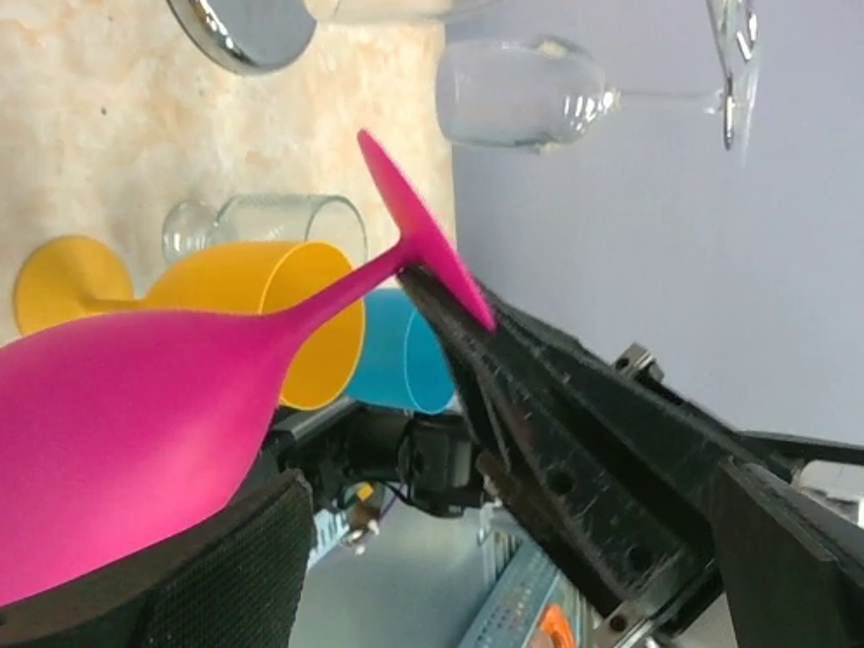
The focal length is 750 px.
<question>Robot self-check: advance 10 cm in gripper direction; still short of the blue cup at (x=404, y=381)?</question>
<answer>yes</answer>
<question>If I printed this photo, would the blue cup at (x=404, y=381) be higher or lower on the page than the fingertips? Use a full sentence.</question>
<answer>In the photo, the blue cup at (x=404, y=381) appears higher than the fingertips.</answer>
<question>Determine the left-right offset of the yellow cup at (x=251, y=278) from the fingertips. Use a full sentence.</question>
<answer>The horizontal offset in the image from the tool tip to the yellow cup at (x=251, y=278) is 12.2 cm to the left.</answer>
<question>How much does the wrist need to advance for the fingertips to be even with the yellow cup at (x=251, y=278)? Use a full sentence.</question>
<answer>Counting only the direction the gripper points, the yellow cup at (x=251, y=278) is ahead of the jaw tips by 17.2 cm.</answer>
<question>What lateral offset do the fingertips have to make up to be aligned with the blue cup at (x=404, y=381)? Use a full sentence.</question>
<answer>Compared with the fingertips, the blue cup at (x=404, y=381) sits off to the side by 7.2 cm to the left.</answer>
